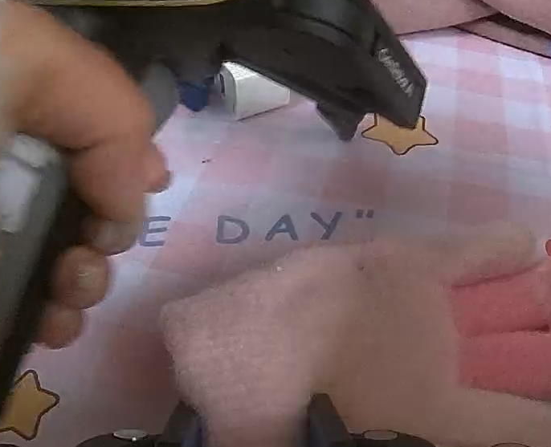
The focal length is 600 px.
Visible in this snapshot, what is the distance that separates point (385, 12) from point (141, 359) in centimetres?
24.8

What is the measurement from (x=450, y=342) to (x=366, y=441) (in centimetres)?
8.6

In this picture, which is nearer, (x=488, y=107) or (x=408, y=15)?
(x=488, y=107)

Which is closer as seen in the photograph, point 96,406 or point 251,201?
point 96,406

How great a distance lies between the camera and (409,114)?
0.196m

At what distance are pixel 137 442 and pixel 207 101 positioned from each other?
0.730ft

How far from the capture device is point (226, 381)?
12.5 cm

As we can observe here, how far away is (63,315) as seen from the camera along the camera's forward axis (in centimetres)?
13.9

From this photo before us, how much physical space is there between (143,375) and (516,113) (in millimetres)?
221

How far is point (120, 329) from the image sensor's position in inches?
7.69

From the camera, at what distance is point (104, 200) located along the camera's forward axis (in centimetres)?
12.7

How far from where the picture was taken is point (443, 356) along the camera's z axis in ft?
0.550

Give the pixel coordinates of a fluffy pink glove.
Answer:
[353,328]

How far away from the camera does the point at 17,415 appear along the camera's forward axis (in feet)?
0.562

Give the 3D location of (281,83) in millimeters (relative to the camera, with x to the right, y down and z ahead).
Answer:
(2, -46, 193)

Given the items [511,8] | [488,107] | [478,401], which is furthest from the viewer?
[511,8]

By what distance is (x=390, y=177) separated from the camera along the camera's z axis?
250mm

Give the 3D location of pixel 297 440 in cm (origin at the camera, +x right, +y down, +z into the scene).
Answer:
(0.5, 4.6, 12.2)
